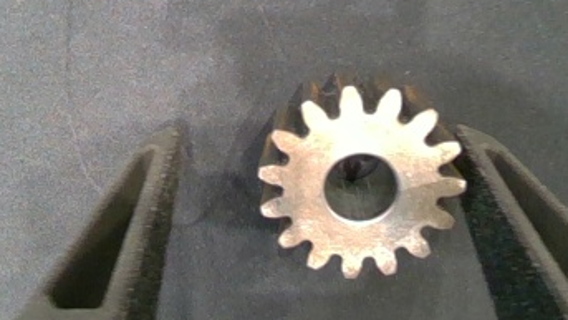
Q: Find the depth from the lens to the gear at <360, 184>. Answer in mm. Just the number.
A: 120
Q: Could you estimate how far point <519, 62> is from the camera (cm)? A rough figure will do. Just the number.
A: 13
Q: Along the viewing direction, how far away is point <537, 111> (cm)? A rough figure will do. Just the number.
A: 13
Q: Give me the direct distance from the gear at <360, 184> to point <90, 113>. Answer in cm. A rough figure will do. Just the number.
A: 7
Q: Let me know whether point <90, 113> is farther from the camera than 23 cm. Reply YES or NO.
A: NO
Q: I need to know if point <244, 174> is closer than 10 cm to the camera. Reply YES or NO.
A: NO
